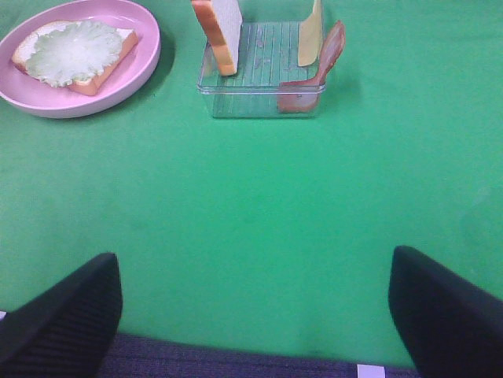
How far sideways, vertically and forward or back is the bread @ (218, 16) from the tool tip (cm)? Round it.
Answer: Head 3 cm to the left, 8 cm up and 35 cm forward.
